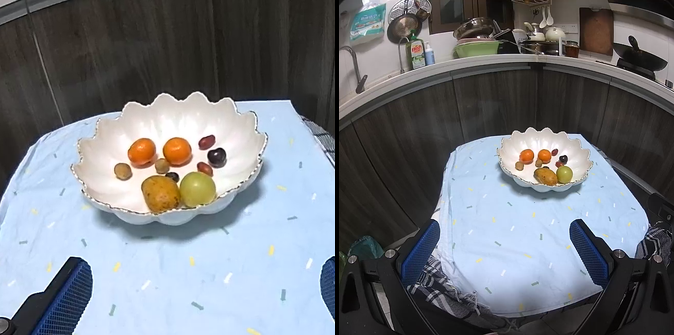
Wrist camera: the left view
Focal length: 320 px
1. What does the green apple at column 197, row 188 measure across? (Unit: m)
0.047 m
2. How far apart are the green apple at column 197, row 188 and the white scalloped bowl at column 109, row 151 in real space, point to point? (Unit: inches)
7.5 in
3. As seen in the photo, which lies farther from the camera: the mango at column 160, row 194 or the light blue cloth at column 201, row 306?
the mango
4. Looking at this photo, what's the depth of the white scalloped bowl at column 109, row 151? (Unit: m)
0.508 m
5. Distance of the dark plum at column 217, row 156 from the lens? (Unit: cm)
48.3 cm
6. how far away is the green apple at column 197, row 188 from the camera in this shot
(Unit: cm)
40.6 cm
